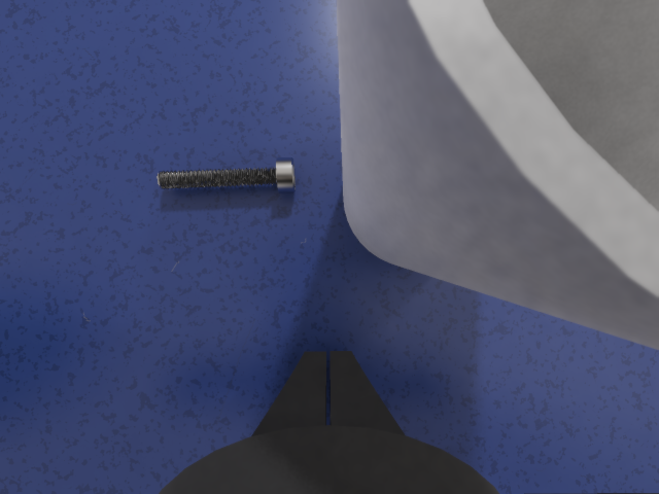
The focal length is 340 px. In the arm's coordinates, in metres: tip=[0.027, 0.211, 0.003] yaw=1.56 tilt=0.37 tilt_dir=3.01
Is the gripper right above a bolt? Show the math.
Bolt: pixel (233, 177)
Where the gripper would land: (327, 369)
Offset right in the picture ≈ -0.031 m
Offset up in the picture ≈ 0.062 m
Picture right, in the arm's axes = (cos(yaw), sin(yaw)) = (cos(1.56), sin(1.56)) = (0.011, 1.000)
Picture up, in the arm's axes = (-sin(yaw), cos(yaw)) = (-1.000, 0.011)
Move = offset right · picture right + offset up · picture up = -0.031 · (0.011, 1.000) + 0.062 · (-1.000, 0.011) = (-0.062, -0.030) m
New position = tip + move = (0.027, 0.211) + (-0.062, -0.030) = (-0.035, 0.181) m
Distance to move = √((-0.062)² + (-0.030)²) = 0.069 m
Lined up (within 0.02 m)? 0.069 ≥ 0.02, so no
